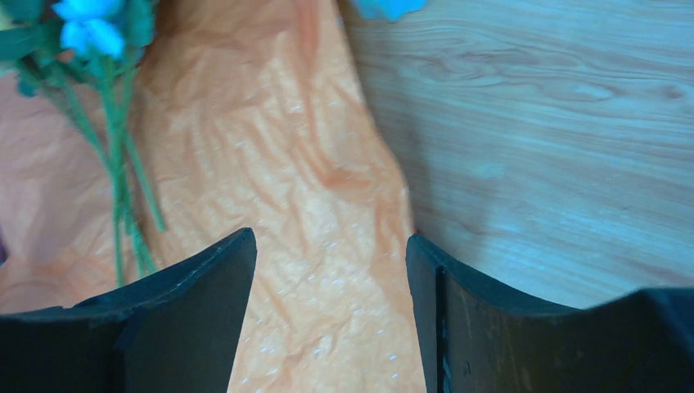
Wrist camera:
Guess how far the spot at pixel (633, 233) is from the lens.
It's roughly 22.3 cm from the lens.
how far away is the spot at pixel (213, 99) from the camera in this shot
That's 33.9 cm.
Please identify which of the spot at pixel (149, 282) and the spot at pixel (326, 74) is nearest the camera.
the spot at pixel (149, 282)
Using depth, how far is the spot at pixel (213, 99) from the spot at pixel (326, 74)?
Close to 14.3 cm.
